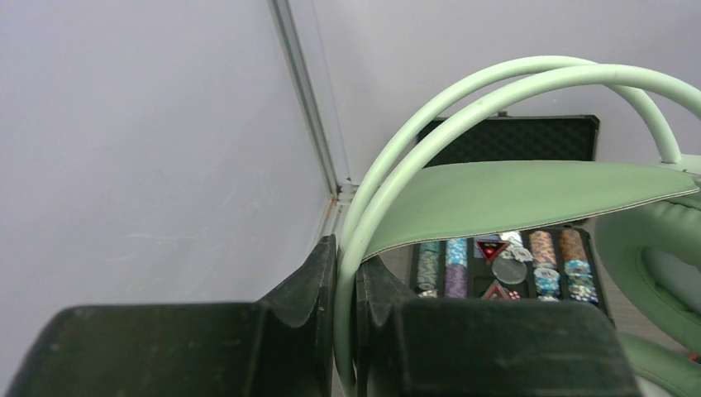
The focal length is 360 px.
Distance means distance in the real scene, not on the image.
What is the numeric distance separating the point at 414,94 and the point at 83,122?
57.2 cm

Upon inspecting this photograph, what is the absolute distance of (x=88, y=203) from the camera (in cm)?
33.0

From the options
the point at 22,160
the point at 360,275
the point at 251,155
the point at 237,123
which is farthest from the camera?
the point at 251,155

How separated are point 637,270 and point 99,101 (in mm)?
432

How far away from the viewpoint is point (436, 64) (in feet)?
2.20

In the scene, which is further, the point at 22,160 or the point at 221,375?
the point at 22,160

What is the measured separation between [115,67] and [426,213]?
366 mm

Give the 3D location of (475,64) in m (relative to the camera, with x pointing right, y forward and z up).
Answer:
(0.230, 0.653, 0.251)

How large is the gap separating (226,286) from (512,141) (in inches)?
22.91

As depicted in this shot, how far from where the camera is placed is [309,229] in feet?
2.83

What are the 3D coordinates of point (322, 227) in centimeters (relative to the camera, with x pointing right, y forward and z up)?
(-6.9, 89.9, -6.8)

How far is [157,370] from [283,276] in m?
0.74

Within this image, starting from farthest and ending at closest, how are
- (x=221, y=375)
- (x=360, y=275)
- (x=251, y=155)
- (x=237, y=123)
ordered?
1. (x=251, y=155)
2. (x=237, y=123)
3. (x=360, y=275)
4. (x=221, y=375)

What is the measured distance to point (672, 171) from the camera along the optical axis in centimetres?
14.2

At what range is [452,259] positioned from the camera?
2.203 feet

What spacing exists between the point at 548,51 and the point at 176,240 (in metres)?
0.66

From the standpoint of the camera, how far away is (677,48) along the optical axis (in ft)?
1.84

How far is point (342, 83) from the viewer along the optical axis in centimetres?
74.6

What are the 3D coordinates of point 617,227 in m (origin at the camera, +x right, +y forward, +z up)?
(0.133, 0.176, -0.013)

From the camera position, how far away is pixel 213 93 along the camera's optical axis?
488mm

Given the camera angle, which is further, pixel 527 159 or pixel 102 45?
pixel 527 159

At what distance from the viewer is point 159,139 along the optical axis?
406 mm

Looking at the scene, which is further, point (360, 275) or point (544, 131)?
point (544, 131)
